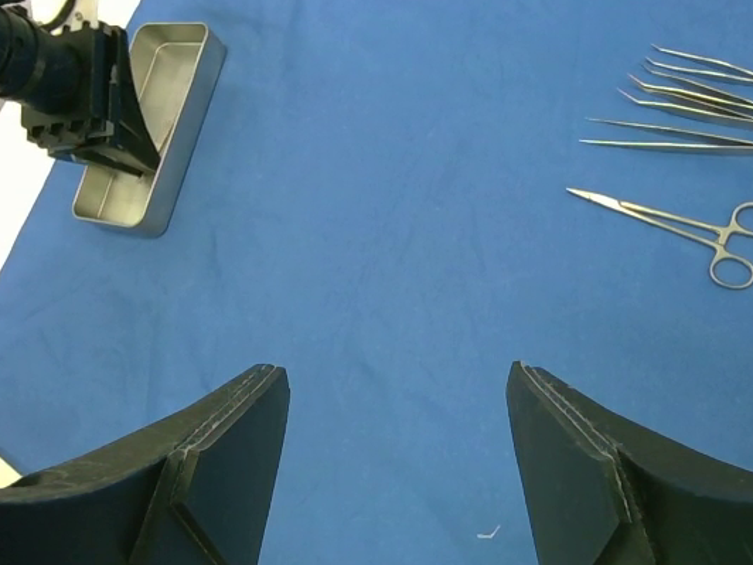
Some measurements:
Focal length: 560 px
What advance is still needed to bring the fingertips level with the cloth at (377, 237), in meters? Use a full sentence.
The cloth at (377, 237) lies ahead of the gripper tips, along the gripper axis, by 0.22 meters.
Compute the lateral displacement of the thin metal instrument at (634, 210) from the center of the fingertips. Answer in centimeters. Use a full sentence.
With respect to the gripper tips, the lateral displacement of the thin metal instrument at (634, 210) is 16 centimeters right.
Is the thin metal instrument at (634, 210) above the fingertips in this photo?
Yes.
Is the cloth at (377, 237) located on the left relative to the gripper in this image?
Yes.
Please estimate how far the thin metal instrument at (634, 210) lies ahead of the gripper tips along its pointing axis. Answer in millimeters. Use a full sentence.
Projected onto the approach axis, the distance from the fingertips to the thin metal instrument at (634, 210) comes to 196 millimeters.
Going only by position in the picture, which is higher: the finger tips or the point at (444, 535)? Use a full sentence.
The finger tips are higher in the picture.
